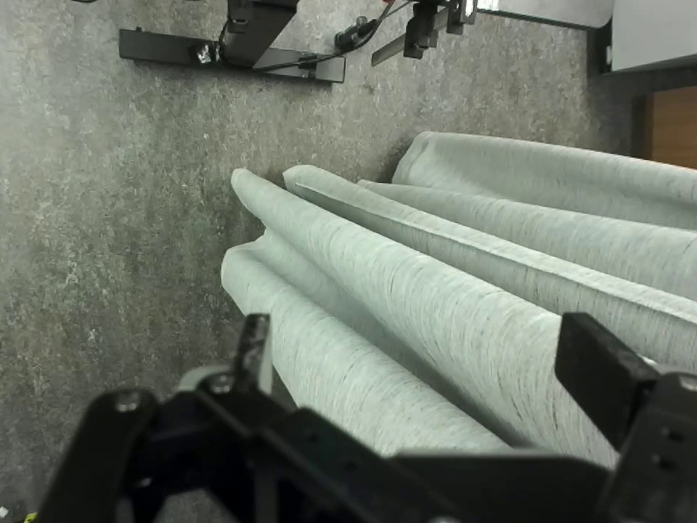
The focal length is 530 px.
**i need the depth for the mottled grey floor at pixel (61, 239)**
131.0cm.

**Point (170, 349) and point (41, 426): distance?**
38.9cm.

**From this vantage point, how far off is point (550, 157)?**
106.8cm.

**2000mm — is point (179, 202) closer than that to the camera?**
Yes.

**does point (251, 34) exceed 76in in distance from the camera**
No.

